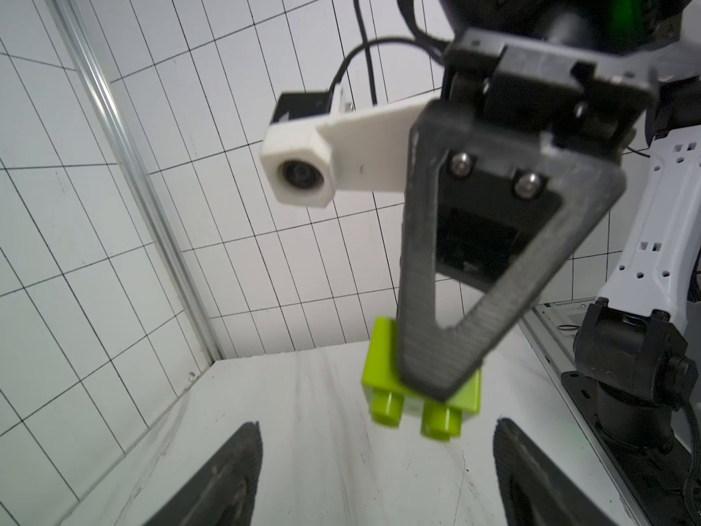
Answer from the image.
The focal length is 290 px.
The distance from the camera to the point at [667, 307] is 25 centimetres.
The distance from the camera to the point at [498, 322] is 7 centimetres.
The camera sees the point at [278, 69] at a depth of 57 centimetres.
The depth of the point at [165, 405] is 59 centimetres.
From the look of it, the point at [198, 457] is 45 centimetres from the camera.
The scene depth at the point at [639, 374] is 25 centimetres.
